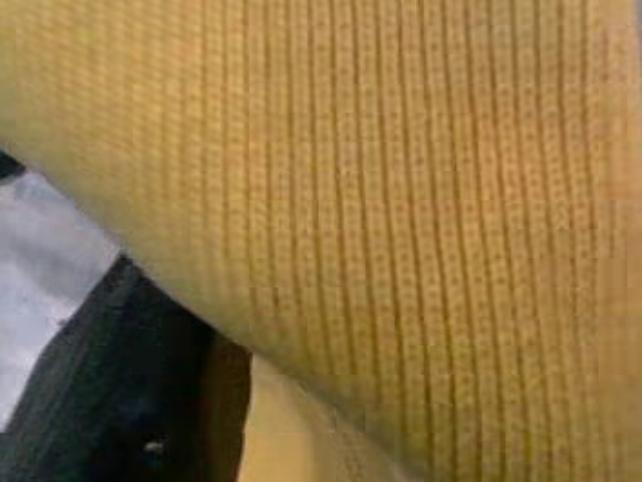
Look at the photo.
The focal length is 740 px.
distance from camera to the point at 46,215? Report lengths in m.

0.81 m

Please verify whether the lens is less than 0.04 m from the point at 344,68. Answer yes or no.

No

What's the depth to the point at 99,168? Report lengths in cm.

6 cm

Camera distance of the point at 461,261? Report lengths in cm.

6 cm

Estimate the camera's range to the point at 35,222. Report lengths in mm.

800 mm

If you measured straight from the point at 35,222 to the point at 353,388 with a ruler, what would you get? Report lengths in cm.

80 cm

